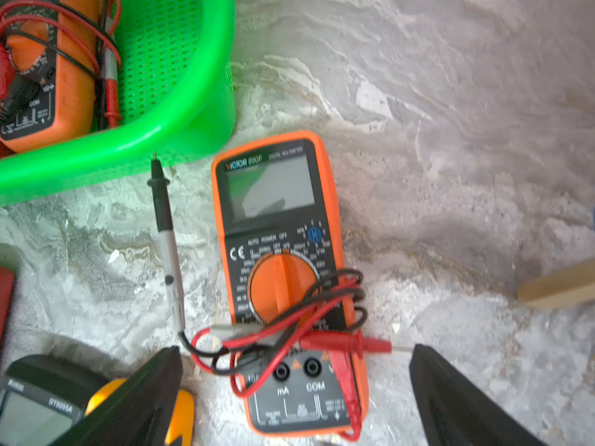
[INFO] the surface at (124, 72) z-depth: 24.1 cm
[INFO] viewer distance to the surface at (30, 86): 19.6 cm
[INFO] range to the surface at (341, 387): 14.0 cm
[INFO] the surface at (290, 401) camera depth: 14.8 cm
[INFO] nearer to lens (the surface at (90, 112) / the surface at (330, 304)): The surface at (330, 304)
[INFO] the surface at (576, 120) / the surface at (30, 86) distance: 41.0 cm
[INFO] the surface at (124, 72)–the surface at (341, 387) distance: 31.1 cm
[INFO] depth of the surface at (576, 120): 17.4 cm
